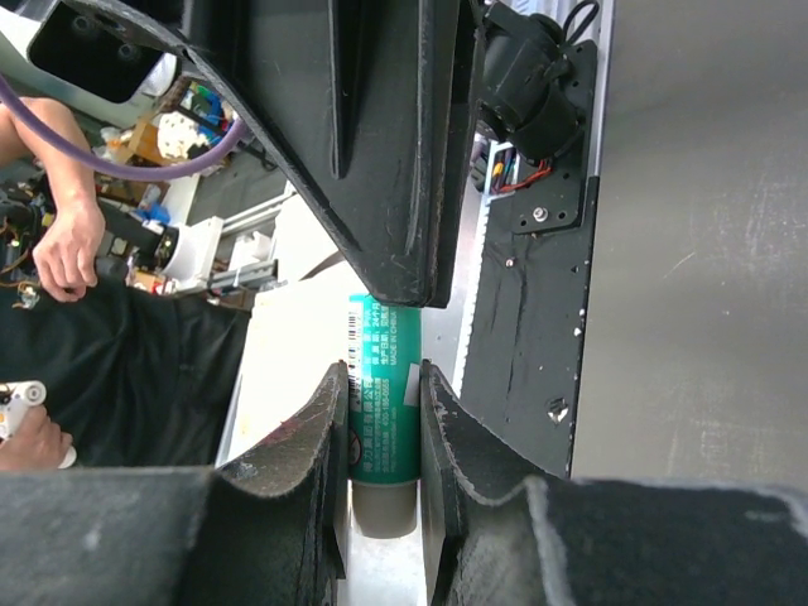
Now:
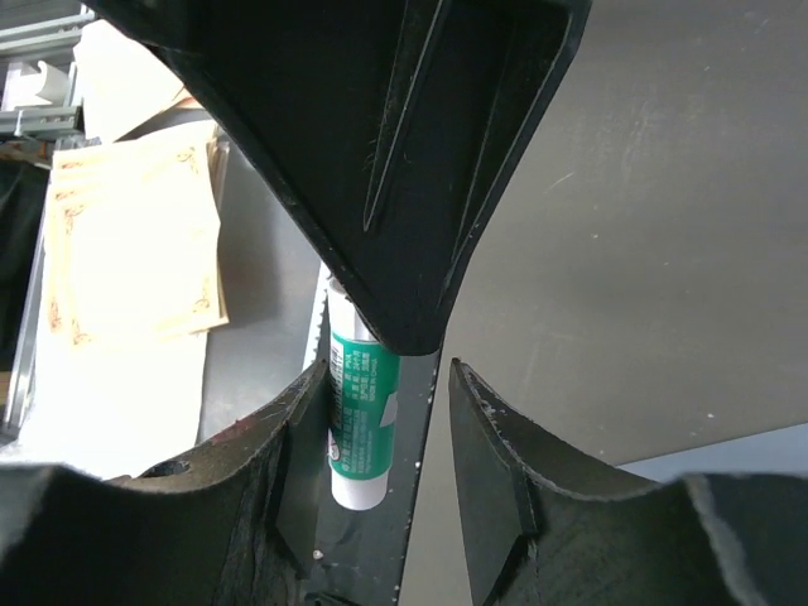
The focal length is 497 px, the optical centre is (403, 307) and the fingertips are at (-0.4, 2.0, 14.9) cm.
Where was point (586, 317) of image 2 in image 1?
[728, 399]
